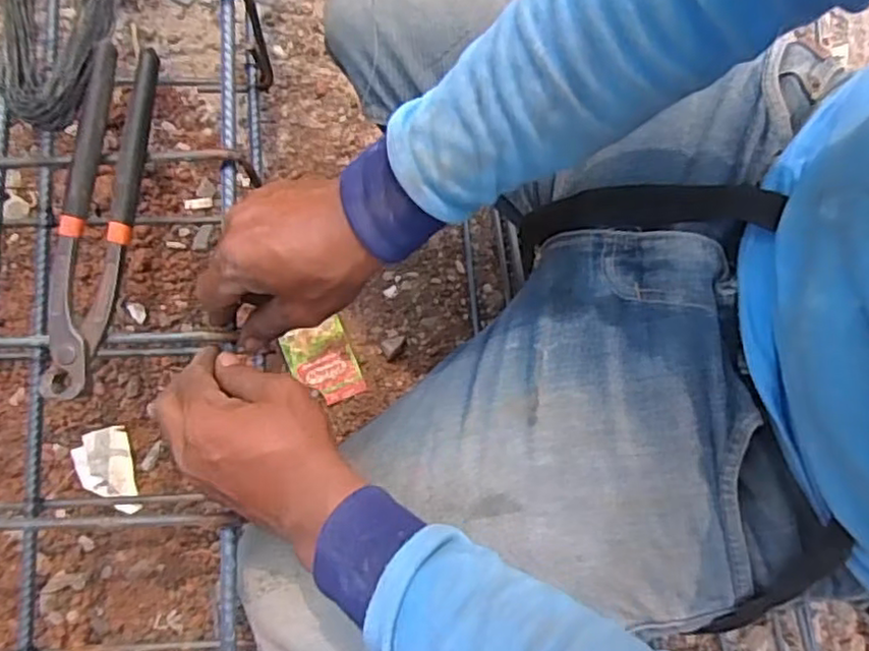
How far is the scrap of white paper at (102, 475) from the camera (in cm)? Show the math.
Edge pixels: (110, 426), (130, 514)
True size across the view ≈ 8.8 cm
Apparent size = √((130 − 110)² + (514 − 426)²) = 90 px
Focal length ≈ 680 px
Distance = focal length × true size ÷ apparent size = 680 × 8.8 ÷ 90 = 66.5 cm
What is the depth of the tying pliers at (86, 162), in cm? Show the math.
Edge pixels: (145, 47), (72, 400)
True size across the view ≈ 22.5 cm
Apparent size = √((145 − 72)² + (400 − 47)²) = 360 px
Distance = focal length × true size ÷ apparent size = 680 × 22.5 ÷ 360 = 42.5 cm
